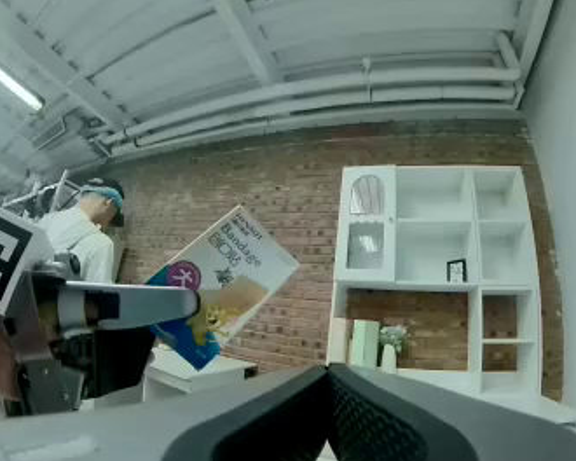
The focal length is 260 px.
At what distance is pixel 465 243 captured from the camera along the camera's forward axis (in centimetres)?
120.5

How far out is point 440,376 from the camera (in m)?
1.079

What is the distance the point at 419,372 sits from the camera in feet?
3.716

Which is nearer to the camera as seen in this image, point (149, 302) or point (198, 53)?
point (149, 302)

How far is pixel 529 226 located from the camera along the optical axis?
960 millimetres

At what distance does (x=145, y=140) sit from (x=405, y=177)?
244.8 cm

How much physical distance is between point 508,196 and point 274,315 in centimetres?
159.2

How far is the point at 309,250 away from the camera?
5.582 ft

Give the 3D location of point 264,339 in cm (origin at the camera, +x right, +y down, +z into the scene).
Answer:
(-16.2, 68.7, 161.2)

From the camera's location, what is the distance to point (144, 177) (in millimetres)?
2738

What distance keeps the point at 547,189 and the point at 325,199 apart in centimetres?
147.6

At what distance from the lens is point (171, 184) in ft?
8.157

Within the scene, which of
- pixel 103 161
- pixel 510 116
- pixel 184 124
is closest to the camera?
pixel 510 116

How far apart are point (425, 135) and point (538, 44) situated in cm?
97.9

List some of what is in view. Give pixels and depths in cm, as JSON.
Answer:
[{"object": "carton", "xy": [219, 278], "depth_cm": 23.9}]

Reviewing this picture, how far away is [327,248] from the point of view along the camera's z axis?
1.657 metres

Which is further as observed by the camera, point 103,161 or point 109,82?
point 103,161

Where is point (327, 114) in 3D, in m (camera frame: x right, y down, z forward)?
(0.270, -0.857, 1.851)
